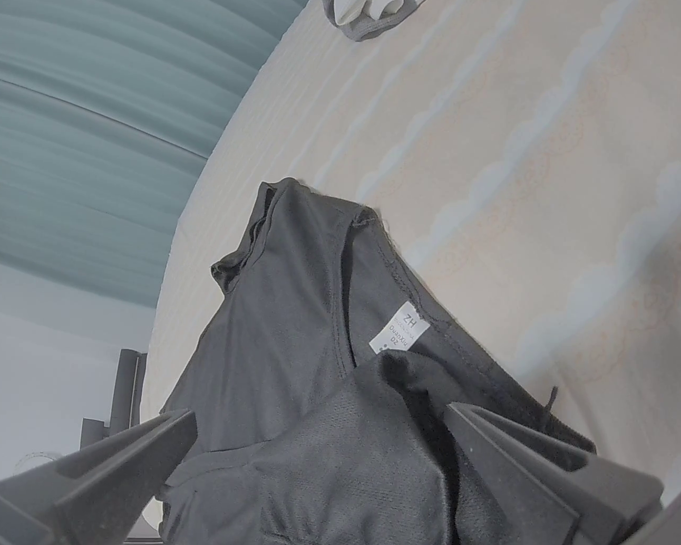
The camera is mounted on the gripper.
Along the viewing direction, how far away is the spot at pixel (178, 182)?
Roughly 148.9 centimetres.
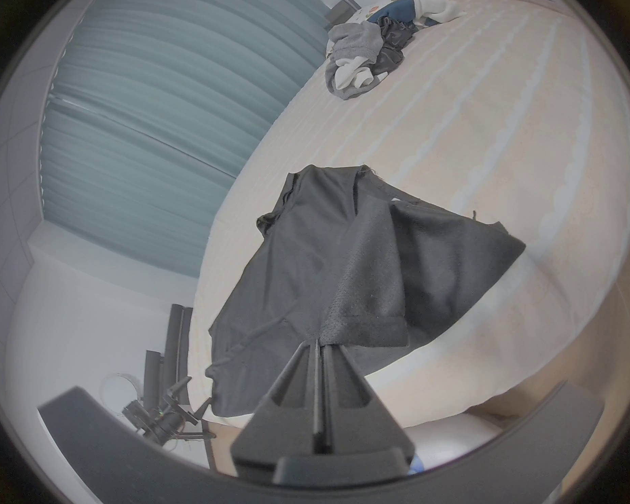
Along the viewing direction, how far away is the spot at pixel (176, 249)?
Roughly 182.4 centimetres.
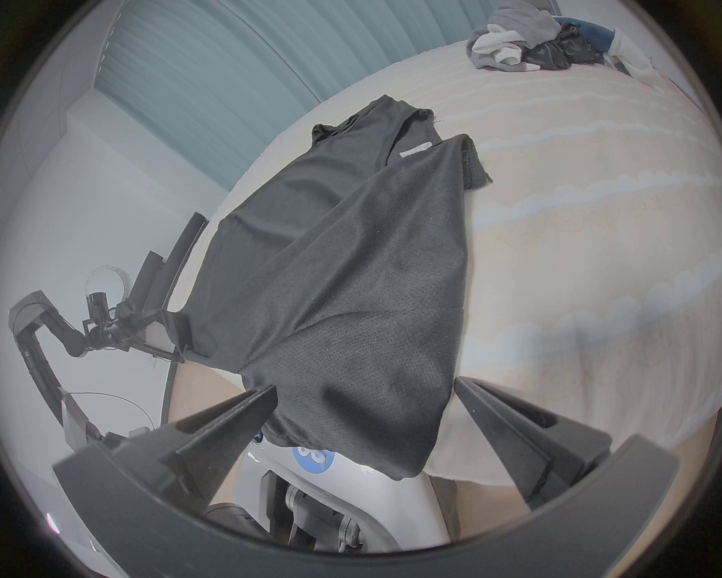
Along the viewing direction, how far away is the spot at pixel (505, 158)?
Roughly 11.0 centimetres.
